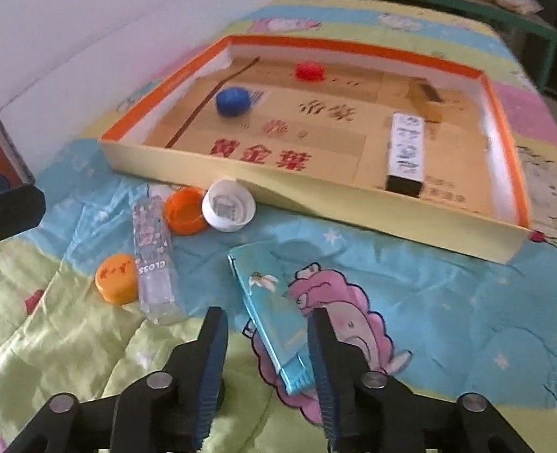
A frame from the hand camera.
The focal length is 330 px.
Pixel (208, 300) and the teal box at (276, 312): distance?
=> 4.1 cm
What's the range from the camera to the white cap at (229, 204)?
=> 19.4 cm
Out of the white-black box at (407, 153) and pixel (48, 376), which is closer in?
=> pixel (48, 376)
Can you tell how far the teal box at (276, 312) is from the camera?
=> 15.4 cm
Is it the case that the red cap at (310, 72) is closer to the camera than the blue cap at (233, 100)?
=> nope
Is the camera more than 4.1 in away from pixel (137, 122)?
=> yep
